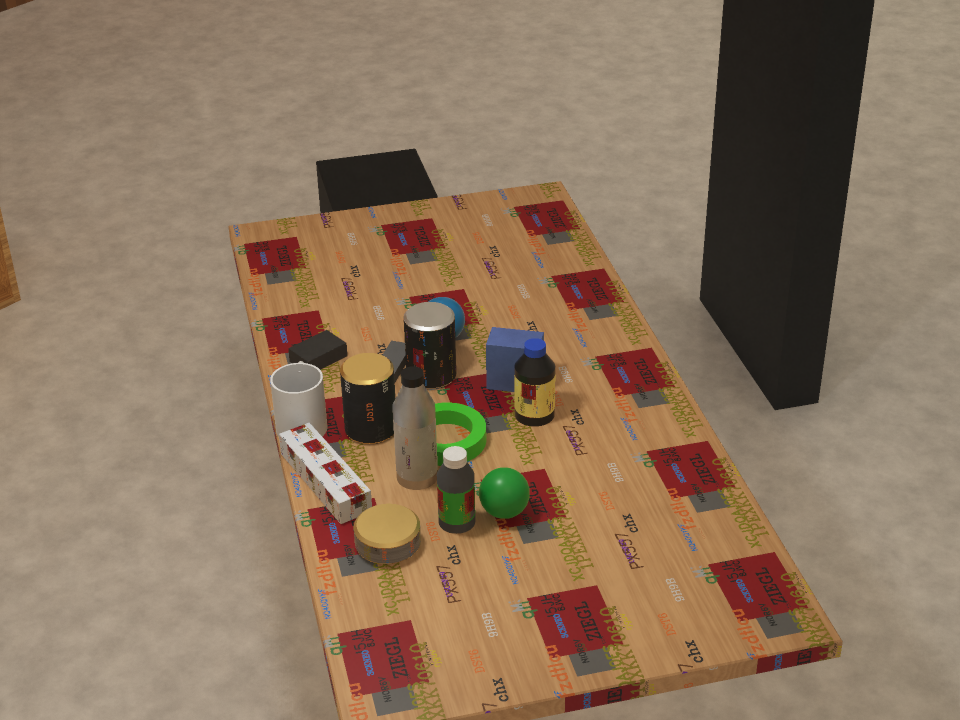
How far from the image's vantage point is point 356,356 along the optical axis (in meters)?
2.127

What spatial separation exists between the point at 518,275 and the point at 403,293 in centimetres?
19.2

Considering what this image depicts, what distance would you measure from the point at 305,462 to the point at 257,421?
4.474 ft

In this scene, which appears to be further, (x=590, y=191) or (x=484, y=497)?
(x=590, y=191)

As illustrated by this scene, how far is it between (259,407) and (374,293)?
104.7 cm

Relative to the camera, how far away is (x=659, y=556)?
1947mm

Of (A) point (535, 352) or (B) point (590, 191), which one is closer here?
(A) point (535, 352)

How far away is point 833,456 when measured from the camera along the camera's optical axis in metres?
3.262

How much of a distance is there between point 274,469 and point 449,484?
1373mm

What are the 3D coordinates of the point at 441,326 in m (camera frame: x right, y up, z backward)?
(-0.055, 0.048, -2.188)

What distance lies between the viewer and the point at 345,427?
215.1cm

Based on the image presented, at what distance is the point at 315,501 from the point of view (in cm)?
204.5

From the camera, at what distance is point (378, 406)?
82.88 inches

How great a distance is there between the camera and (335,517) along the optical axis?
2.015 metres

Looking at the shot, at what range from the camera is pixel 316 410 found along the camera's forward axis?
212.6 centimetres

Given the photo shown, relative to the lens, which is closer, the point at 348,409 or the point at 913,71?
the point at 348,409

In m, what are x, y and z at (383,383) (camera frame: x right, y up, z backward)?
(-0.132, -0.032, -2.089)

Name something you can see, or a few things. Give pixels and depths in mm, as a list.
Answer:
- box (319,350): 2288 mm
- bottle (415,432): 2005 mm
